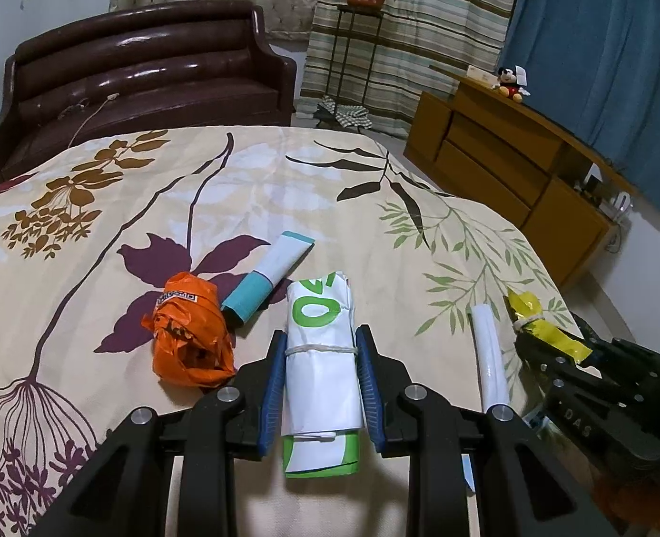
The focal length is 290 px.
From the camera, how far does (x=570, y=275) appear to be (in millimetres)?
944

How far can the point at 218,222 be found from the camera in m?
0.206

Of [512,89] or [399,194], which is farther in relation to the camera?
[512,89]

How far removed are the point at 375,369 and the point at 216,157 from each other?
1.003ft

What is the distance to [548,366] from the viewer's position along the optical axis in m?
0.129

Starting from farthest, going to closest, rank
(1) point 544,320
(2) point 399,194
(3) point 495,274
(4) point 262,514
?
(2) point 399,194
(3) point 495,274
(1) point 544,320
(4) point 262,514

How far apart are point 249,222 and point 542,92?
1.939 meters

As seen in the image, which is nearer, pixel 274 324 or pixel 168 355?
pixel 168 355

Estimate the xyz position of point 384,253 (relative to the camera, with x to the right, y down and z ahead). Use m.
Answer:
(0.041, -0.011, 0.217)

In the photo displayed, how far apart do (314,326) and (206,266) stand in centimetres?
10.3

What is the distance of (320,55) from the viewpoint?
5.804ft

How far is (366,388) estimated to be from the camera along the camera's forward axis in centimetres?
9.2

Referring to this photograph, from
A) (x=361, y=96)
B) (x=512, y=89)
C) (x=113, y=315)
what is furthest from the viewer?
(x=361, y=96)

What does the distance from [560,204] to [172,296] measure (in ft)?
4.434

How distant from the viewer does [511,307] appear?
0.200 metres

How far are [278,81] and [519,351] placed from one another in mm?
1822

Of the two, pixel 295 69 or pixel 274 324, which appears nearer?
pixel 274 324

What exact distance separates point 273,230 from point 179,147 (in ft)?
0.743

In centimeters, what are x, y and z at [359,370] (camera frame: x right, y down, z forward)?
(1.1, 3.7, 10.3)

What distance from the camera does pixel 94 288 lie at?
0.473 feet

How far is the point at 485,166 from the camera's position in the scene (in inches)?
50.13

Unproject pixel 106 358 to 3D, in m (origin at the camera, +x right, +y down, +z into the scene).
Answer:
(-0.119, 0.049, 0.117)

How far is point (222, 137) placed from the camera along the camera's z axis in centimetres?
35.4
